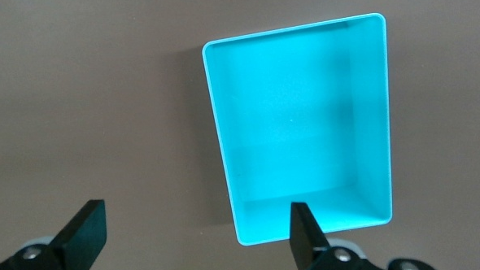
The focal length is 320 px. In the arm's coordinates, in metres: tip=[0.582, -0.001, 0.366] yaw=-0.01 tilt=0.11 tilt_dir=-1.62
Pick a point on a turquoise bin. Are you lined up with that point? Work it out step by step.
Turquoise bin: pixel (298, 93)
Spot straight below the gripper: (212, 94)
Offset right in the picture ≈ 0.142 m
Offset up in the picture ≈ -0.024 m
Picture right, in the arm's axes = (cos(yaw), sin(yaw)) = (cos(-0.01), sin(-0.01)) = (1.000, -0.010)
Picture up, in the arm's axes = (-sin(yaw), cos(yaw)) = (0.010, 1.000)
Move = offset right × picture right + offset up × picture up = 0.142 × (1.000, -0.010) + (-0.024) × (0.010, 1.000) = (0.142, -0.025) m
New position = tip + move = (0.582, -0.001) + (0.142, -0.025) = (0.724, -0.026) m
Length of the move = √(0.142² + (-0.025)²) = 0.144 m
Lined up (within 0.02 m)? 0.144 ≥ 0.02, so no
